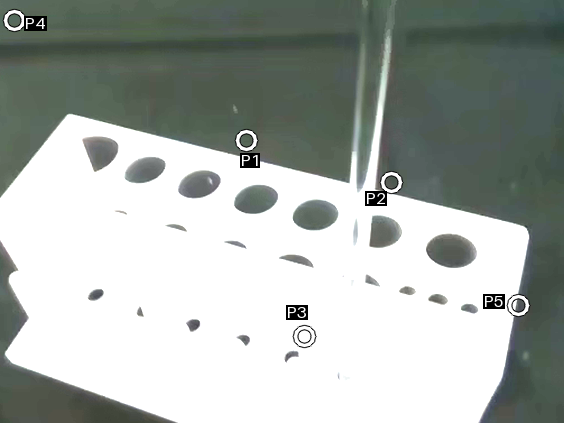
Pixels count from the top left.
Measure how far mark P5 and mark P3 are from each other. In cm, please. about 14.2 cm
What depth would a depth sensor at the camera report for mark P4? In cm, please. about 53.9 cm
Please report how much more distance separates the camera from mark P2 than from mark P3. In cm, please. about 13.6 cm
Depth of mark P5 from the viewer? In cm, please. about 37.0 cm
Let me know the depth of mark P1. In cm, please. about 45.1 cm
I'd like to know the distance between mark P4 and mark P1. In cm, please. about 23.1 cm
